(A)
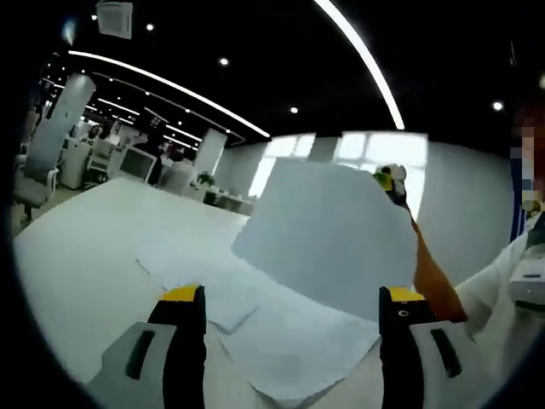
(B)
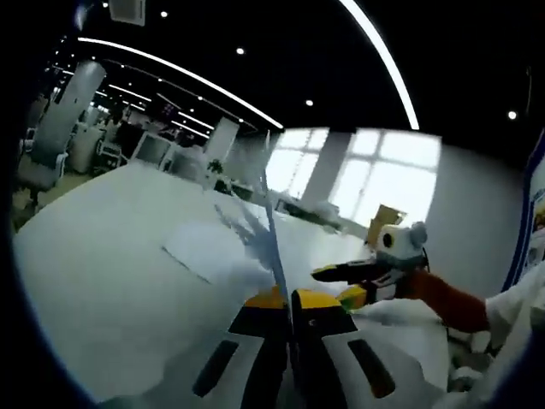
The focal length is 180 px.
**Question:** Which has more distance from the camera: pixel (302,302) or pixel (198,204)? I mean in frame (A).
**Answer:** pixel (198,204)

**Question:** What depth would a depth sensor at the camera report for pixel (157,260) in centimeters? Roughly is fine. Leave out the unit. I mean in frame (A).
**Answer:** 20

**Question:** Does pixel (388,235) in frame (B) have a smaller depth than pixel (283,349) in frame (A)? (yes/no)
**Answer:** No

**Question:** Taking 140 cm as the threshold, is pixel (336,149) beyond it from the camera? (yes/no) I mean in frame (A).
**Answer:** Yes

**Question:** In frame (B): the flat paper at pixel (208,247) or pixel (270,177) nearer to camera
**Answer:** flat paper at pixel (208,247)

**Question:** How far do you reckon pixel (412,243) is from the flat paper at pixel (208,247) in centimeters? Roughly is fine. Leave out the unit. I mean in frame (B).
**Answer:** 33

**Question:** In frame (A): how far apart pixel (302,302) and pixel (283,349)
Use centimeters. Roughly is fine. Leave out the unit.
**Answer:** 12

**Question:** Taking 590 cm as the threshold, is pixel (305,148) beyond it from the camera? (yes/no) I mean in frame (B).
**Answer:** No

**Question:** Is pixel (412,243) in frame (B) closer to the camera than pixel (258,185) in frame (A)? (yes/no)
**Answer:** Yes

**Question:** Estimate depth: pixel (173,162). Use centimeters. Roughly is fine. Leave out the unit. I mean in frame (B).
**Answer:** 213

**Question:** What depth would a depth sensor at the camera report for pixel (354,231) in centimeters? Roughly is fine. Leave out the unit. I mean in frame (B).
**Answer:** 257

